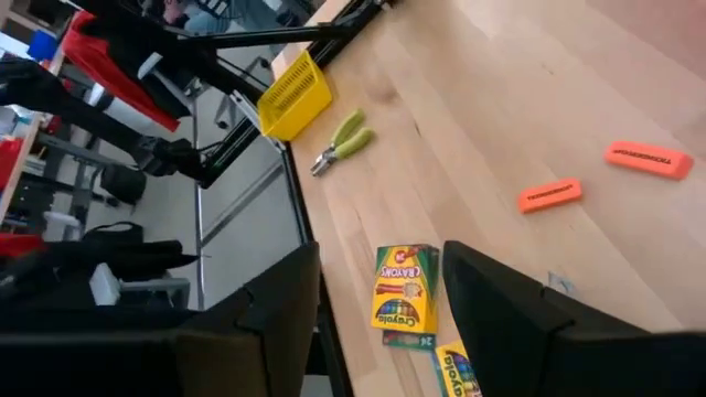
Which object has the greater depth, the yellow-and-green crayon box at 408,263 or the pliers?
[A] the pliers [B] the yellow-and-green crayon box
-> [A] the pliers
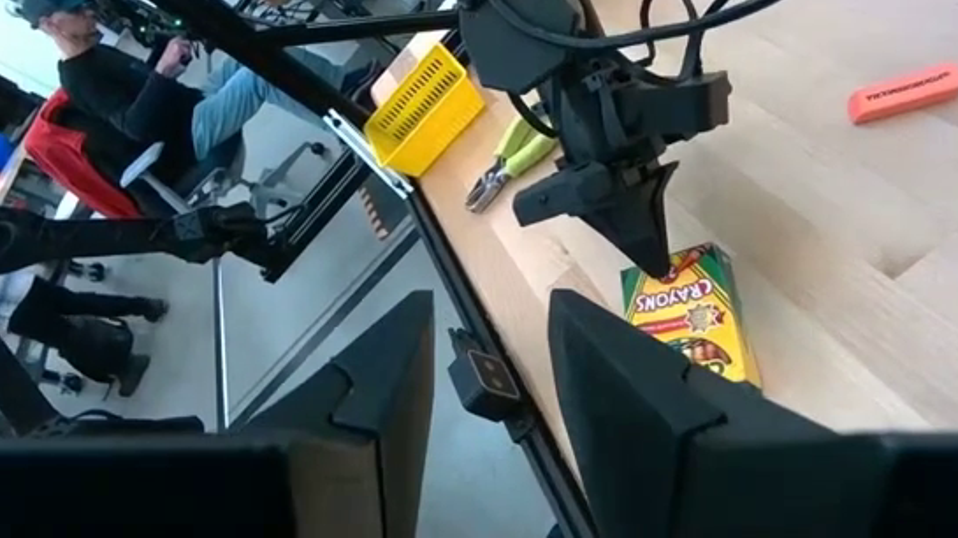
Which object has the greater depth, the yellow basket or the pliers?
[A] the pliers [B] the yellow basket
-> [B] the yellow basket
